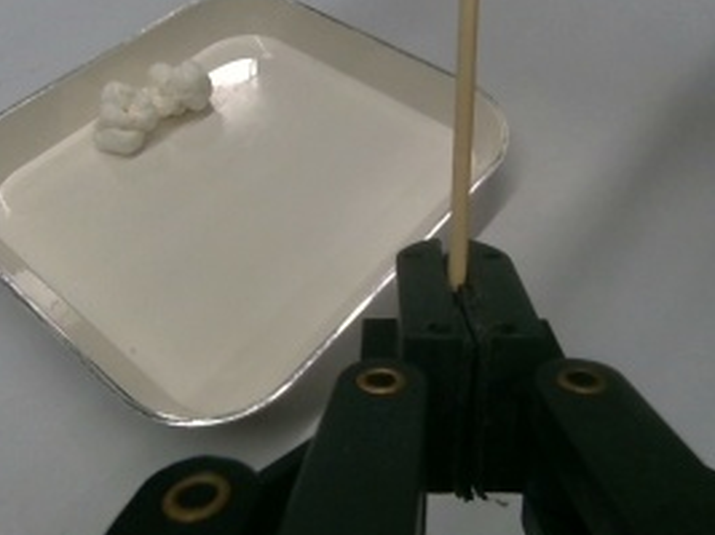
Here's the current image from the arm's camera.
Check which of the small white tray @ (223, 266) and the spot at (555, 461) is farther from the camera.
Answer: The small white tray @ (223, 266)
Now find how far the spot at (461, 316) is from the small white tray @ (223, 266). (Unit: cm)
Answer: About 11.9 cm
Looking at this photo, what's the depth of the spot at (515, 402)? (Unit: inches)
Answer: About 2.9 in
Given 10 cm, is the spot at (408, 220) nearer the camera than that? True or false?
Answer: False
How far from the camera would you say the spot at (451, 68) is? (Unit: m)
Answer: About 0.241 m
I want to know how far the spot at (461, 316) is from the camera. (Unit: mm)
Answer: About 84 mm
